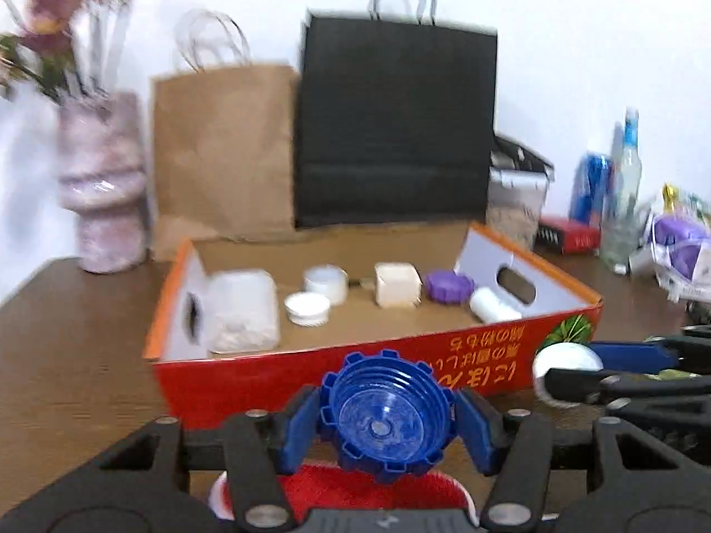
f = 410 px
**Question:** The brown paper bag at (226, 146) to the purple lid at (449, 286), how far? Report lengths in centimetres.
**Answer:** Somewhere around 33.4 centimeters.

**Question:** the beige block or the white container nearer to camera
**Answer:** That would be the white container.

**Question:** Which one is deeper in the image, the brown paper bag at (226, 146) or the red cardboard box?
**Answer:** The brown paper bag, by depth.

**Question:** Who's farther from the camera here, the blue toothed lid at (388, 418) or the purple lid at (449, 286)?
**Answer:** The purple lid, it's more distant.

**Question:** The beige block less wide than 2 centimeters? Return a boolean.
**Answer:** false

**Question:** What's nearer the camera in this picture, the black bag at (398, 118) or the white lid at (567, 362)?
**Answer:** The white lid is the nearer one.

